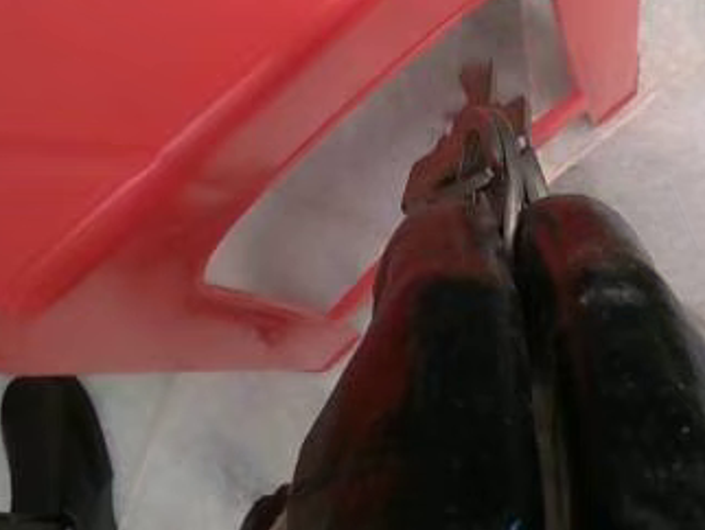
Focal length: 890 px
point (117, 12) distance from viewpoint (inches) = 8.6
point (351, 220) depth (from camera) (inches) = 26.2
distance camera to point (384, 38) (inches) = 8.8
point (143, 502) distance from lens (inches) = 27.5
